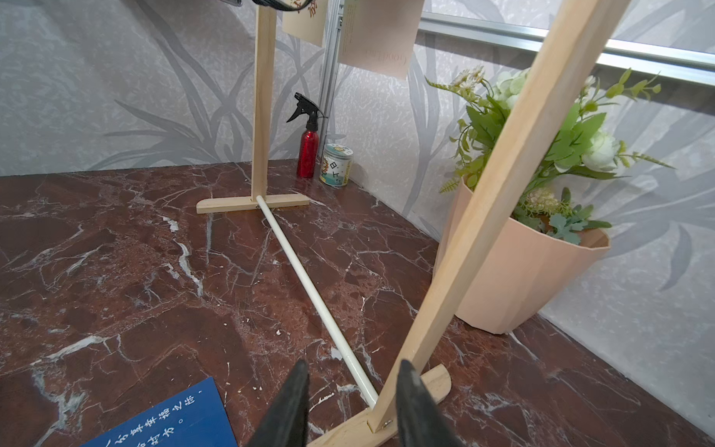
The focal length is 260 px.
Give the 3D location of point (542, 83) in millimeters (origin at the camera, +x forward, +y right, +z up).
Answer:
(109, 77, 54)

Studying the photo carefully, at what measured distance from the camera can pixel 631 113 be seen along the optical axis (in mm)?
400

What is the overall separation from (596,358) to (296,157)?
82.9 cm

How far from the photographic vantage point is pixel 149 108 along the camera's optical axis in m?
0.554

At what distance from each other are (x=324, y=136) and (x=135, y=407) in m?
0.780

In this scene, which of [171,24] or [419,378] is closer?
[419,378]

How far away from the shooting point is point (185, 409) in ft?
0.779

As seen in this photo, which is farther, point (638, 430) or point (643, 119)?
point (643, 119)

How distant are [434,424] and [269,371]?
27.2 centimetres

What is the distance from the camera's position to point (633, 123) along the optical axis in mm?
400

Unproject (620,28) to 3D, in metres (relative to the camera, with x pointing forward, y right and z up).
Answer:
(0.390, 0.385, 0.267)

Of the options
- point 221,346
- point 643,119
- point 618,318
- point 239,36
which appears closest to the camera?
point 221,346

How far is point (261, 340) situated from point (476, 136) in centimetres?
40.0

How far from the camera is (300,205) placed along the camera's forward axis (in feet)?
1.910

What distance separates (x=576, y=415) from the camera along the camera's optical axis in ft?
1.129

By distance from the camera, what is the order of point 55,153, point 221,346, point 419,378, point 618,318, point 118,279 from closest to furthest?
point 419,378 → point 221,346 → point 118,279 → point 618,318 → point 55,153

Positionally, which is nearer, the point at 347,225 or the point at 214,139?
the point at 347,225

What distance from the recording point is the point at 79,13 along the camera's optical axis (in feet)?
1.411

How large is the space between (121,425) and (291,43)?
2.522ft

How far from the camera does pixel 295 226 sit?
1.681 ft

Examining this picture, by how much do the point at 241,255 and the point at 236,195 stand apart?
0.188m

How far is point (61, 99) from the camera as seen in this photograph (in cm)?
46.2

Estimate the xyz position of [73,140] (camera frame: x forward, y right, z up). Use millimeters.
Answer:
(497, -565, 154)
